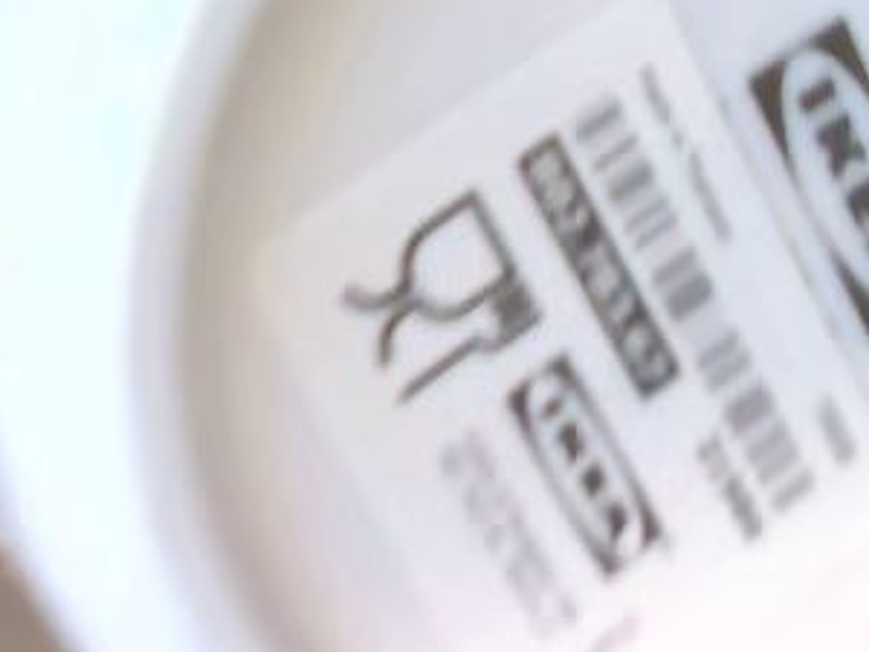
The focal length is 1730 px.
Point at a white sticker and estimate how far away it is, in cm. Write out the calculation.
Position in the image: (548, 326)
Endpoints: (445, 122), (698, 624)
Span in pixels = √((698 - 445)² + (624 - 122)²) = 562 px
True span ≈ 3.4 cm
Distance = focal length × true span / span in pixels = 1730 × 3.4 / 562 = 10.5 cm
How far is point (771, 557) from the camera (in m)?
0.104
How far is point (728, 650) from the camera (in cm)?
10.4
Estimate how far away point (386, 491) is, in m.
0.099
